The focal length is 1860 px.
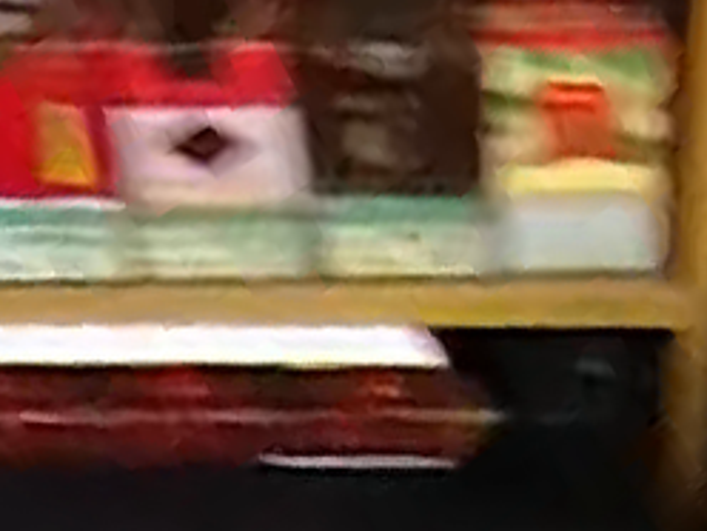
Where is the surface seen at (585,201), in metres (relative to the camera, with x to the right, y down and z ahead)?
(0.077, -0.021, 0.612)

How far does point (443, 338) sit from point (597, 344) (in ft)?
0.179

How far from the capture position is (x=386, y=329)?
0.641 meters

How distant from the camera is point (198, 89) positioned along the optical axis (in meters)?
0.590

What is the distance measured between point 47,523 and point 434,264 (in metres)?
0.184

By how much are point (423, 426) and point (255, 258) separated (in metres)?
0.086

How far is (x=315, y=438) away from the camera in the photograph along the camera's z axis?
2.171 feet

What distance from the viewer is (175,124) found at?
1.973ft

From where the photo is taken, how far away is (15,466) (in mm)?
689

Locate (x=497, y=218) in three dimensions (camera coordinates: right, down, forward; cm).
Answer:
(4.8, -1.6, 61.6)

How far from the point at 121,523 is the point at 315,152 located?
0.174 m

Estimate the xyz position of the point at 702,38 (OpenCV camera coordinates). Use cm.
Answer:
(10.6, -6.9, 55.5)

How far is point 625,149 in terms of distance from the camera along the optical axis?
60.2cm

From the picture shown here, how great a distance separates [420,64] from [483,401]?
13.4 cm

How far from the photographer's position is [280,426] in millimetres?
659

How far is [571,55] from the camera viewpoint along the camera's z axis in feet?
1.915

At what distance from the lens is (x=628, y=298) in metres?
0.632

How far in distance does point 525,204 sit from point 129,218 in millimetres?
132
